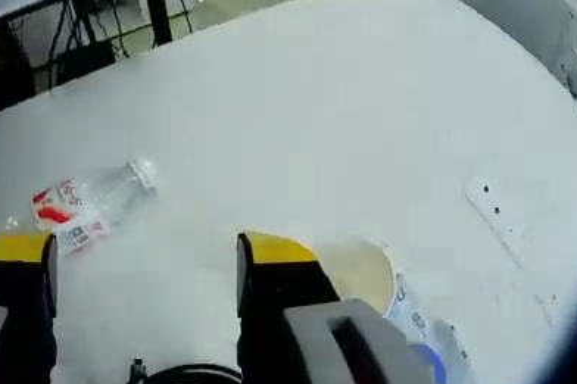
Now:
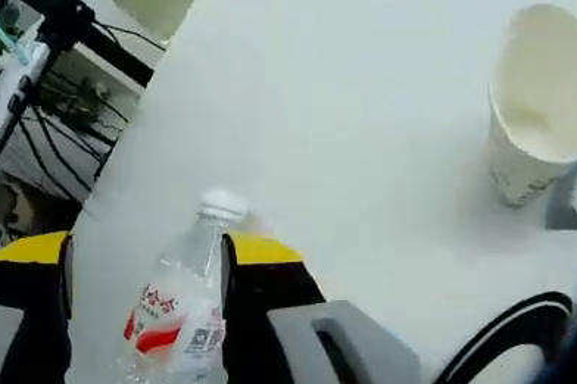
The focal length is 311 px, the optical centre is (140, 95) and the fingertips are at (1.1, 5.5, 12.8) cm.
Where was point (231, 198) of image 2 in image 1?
[151, 170]
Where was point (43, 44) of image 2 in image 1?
out of view
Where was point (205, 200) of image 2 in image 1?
[135, 159]
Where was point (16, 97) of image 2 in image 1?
out of view
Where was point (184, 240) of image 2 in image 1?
[108, 171]
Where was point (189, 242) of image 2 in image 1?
[110, 174]
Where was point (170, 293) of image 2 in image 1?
[79, 194]
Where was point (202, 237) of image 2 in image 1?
[117, 177]
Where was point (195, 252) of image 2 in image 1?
[109, 183]
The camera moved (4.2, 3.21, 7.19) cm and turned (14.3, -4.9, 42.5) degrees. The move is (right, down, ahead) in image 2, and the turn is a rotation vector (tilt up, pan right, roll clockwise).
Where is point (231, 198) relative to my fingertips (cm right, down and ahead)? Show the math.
In image 1: (151, 170)
Lens distortion: too large to triangulate
Estimated depth ≈ 18.0 cm
Right of the camera ≈ 5.6 cm
Down from the camera ≈ 6.4 cm
From the fingertips = (right, down, depth) - fingertips = (5.6, 6.4, 18.0) - (1.1, 5.5, 12.8) = (4.5, 0.9, 5.2) cm
Between the fingers? no
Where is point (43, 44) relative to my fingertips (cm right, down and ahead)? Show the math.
In image 1: out of view, so can't triangulate
Estimated depth ≈ 33.8 cm
Right of the camera ≈ -11.0 cm
Down from the camera ≈ -5.7 cm
From the fingertips = (right, down, depth) - fingertips = (-11.0, -5.7, 33.8) - (1.1, 5.5, 12.8) = (-12.1, -11.2, 21.0) cm
Between the fingers? no
